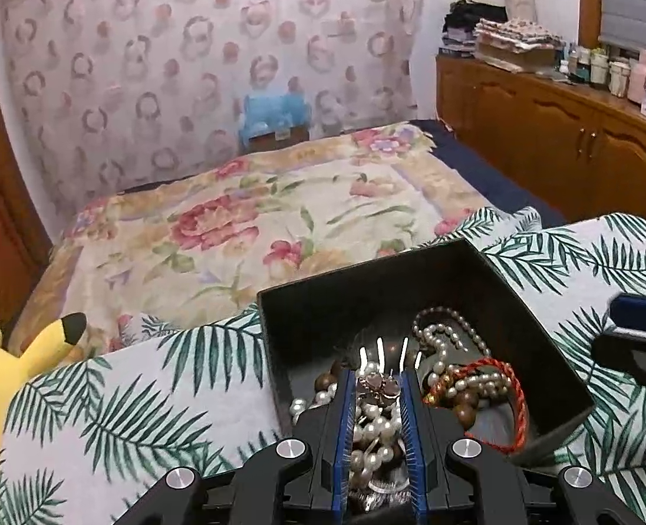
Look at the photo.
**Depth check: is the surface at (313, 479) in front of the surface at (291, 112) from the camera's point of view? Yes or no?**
Yes

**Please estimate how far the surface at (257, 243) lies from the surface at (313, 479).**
0.81 m

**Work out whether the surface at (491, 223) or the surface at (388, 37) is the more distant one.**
The surface at (388, 37)

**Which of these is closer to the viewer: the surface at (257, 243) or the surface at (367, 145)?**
The surface at (257, 243)

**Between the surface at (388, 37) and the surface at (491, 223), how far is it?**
1.61 m

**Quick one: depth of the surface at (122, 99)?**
1.56 m

